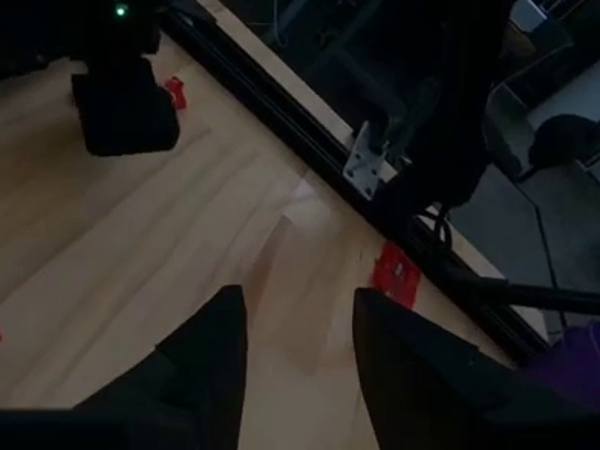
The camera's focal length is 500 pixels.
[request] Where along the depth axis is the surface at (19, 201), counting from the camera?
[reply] Around 31.6 centimeters.
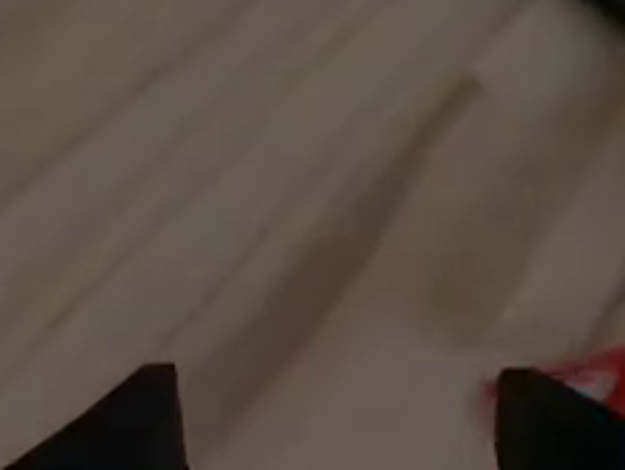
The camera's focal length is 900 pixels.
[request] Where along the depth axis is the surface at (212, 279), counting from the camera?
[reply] Around 41.7 centimeters.
